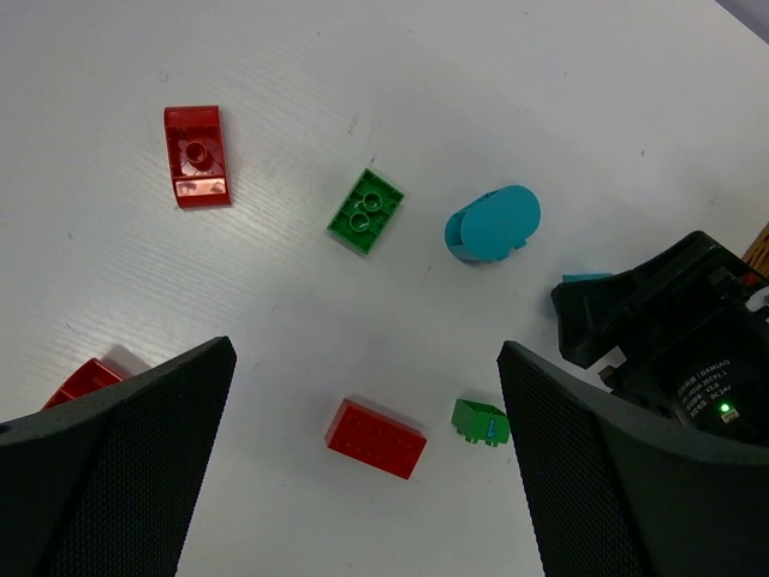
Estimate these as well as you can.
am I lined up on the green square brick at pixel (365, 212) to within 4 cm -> no
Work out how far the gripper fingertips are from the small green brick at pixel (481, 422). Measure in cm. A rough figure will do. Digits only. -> 20
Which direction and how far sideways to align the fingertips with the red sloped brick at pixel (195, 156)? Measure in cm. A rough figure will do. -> 11 to the left
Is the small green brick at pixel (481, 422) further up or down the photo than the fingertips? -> down
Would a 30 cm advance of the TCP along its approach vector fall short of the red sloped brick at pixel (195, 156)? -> no
